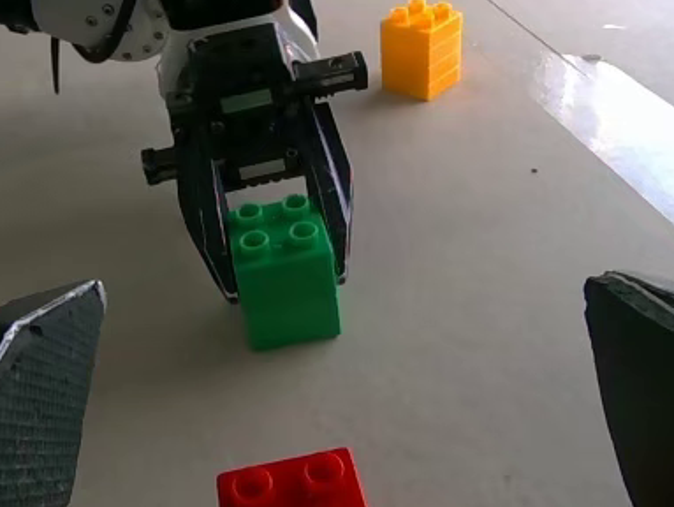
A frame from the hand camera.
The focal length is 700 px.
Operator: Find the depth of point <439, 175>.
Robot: 302mm
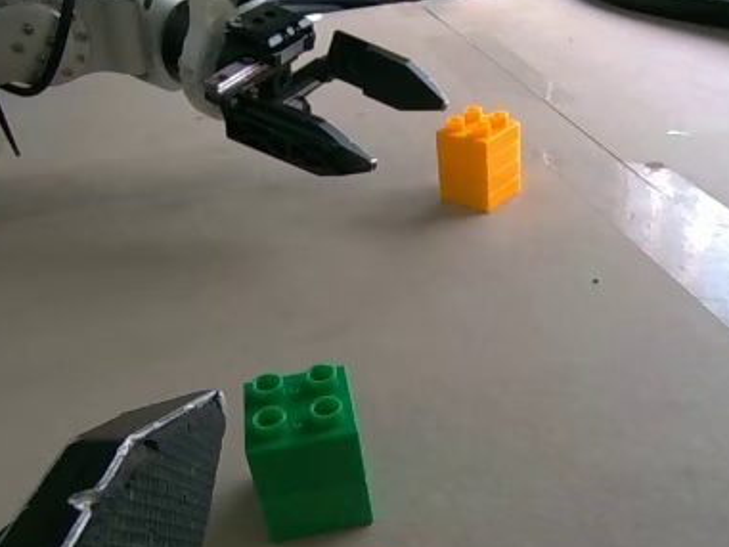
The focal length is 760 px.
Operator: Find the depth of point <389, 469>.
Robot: 234mm
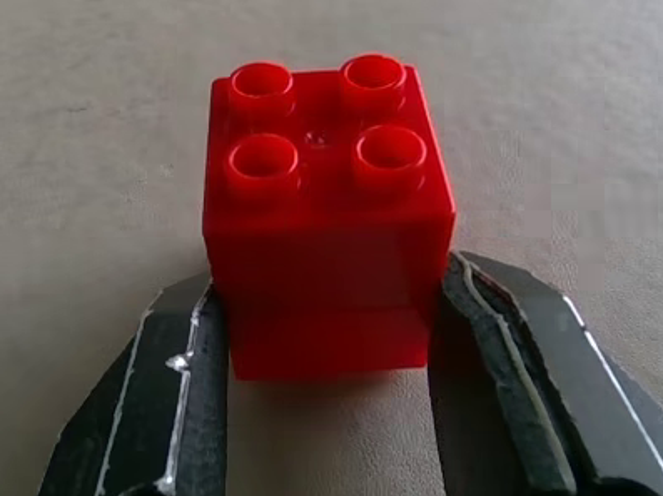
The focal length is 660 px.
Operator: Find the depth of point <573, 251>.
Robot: 123mm
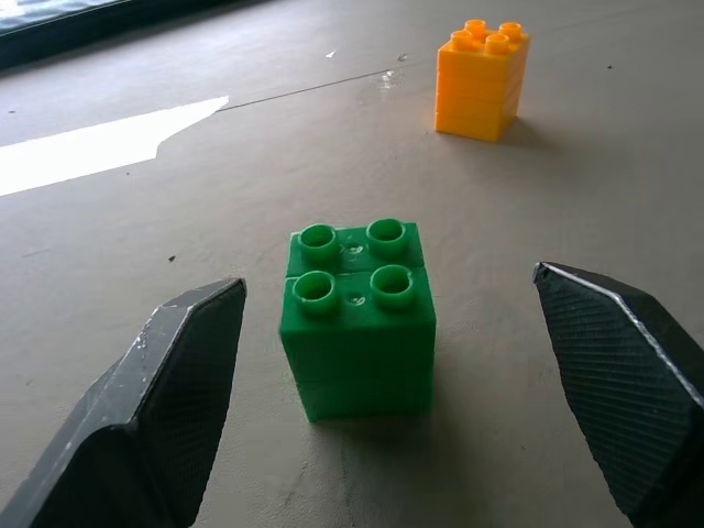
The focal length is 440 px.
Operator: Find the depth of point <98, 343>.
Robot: 137mm
